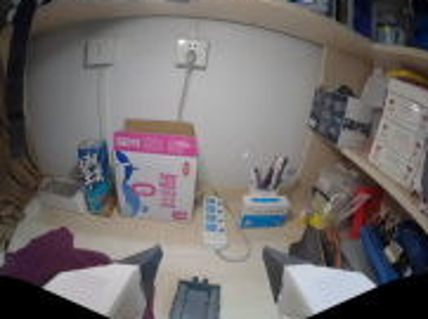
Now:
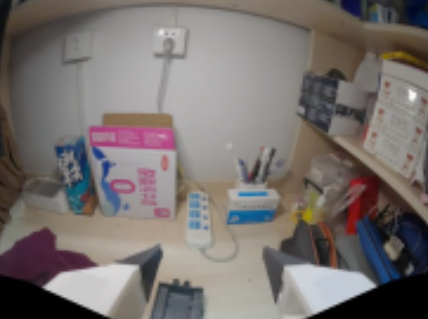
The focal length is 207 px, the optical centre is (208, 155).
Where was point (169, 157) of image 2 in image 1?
[190, 163]
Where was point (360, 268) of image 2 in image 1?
[362, 269]
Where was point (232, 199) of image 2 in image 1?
[246, 204]
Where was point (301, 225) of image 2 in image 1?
[309, 230]
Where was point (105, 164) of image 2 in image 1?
[127, 168]
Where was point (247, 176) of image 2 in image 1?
[260, 183]
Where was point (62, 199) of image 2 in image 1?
[80, 200]
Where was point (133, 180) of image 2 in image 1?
[154, 184]
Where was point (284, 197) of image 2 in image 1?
[294, 204]
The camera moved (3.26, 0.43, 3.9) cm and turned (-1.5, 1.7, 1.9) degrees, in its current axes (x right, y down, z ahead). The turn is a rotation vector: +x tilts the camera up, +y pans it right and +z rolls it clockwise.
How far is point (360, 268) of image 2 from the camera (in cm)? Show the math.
In image 1: (362, 269)
Lens distortion: too large to triangulate
Depth by eye ≈ 29.8 cm
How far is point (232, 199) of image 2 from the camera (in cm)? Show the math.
In image 1: (246, 204)
Lens distortion: small
With the camera's turn undone = (246, 204) rotated by (1.5, -1.7, -1.9) degrees = (241, 197)
Shift in x = 241 − 232 = 9 px, too small to triangulate
Depth by eye ≈ 53.8 cm
